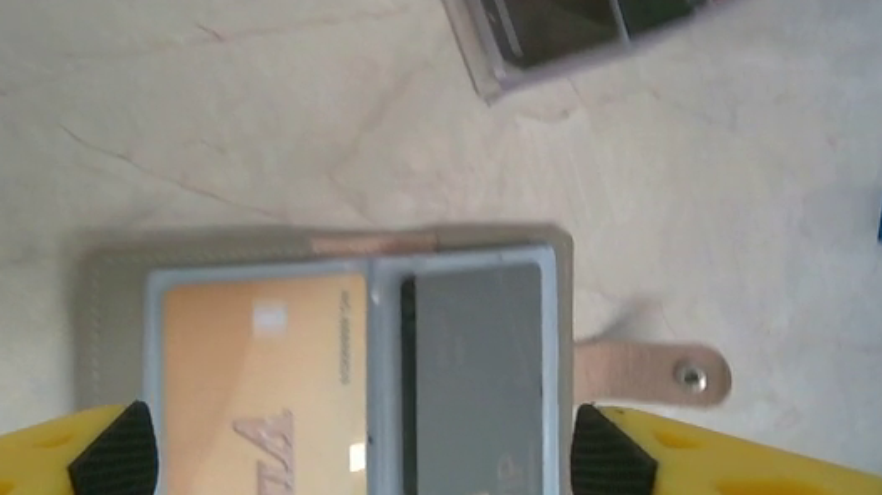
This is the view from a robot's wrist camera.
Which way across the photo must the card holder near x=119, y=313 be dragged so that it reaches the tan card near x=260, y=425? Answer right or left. right
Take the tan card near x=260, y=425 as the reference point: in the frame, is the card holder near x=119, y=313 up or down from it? up
